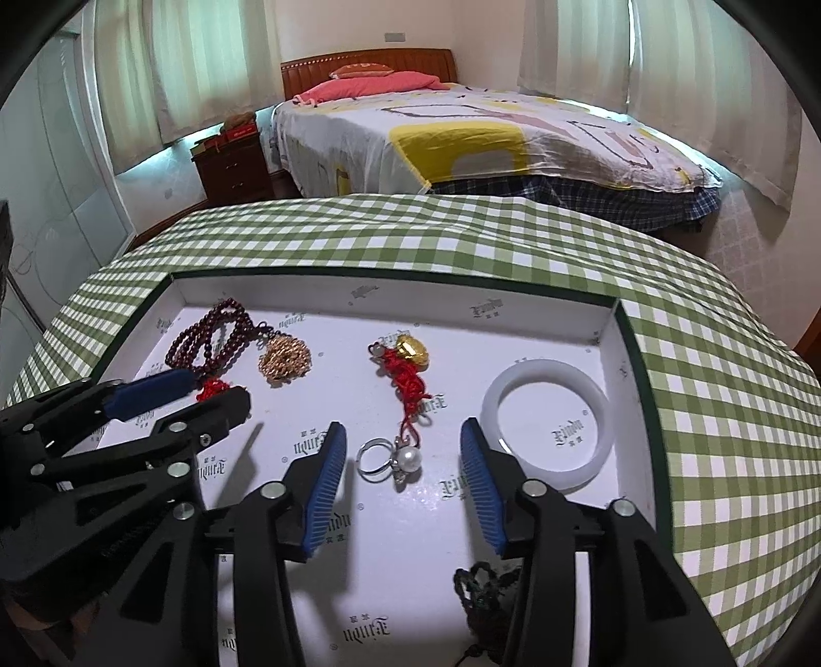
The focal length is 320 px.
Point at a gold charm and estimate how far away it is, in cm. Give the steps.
Location: (409, 348)
Edge pixels: (396, 341), (428, 360)
Size in pixels = √((428 − 396)² + (360 − 341)²) = 37 px
Real size ≈ 1.9 cm
Distance from the camera = focal length × real size ÷ size in pixels = 320 × 1.9 ÷ 37 = 16.4 cm
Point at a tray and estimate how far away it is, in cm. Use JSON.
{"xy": [374, 598], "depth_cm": 9.6}
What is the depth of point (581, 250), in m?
0.27
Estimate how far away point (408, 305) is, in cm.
18.3
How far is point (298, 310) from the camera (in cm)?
20.2
